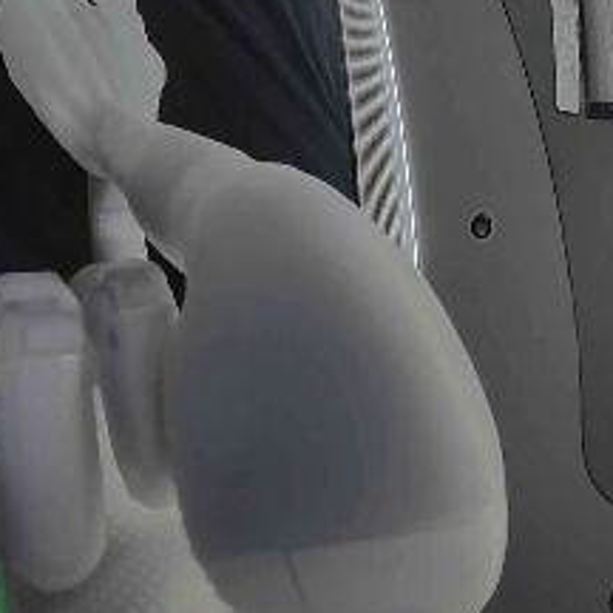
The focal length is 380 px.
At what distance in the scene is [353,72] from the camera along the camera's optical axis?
1.70m

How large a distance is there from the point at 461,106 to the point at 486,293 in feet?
1.92

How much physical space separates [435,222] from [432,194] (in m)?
0.09

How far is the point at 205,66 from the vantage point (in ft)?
2.72

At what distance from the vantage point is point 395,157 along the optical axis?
1540 millimetres

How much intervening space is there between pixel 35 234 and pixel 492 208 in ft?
4.50

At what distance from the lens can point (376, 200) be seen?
1571 millimetres

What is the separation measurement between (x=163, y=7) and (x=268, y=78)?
0.44 m

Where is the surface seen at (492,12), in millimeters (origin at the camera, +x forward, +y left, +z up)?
(1329, -822, 903)

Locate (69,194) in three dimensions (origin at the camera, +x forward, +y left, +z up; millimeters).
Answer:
(501, 364, 136)

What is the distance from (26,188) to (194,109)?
1.460 ft

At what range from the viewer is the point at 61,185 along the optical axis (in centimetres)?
48.6

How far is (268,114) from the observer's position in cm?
107.0

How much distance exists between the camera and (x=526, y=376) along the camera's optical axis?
3.883ft

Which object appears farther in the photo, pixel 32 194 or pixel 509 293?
pixel 509 293

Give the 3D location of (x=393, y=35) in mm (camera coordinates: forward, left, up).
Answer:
(1593, -448, 969)

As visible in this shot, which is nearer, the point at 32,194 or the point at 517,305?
the point at 32,194

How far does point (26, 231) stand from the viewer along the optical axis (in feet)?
1.43

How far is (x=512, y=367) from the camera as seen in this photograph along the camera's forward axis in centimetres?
121.1

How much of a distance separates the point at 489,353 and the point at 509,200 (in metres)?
0.42
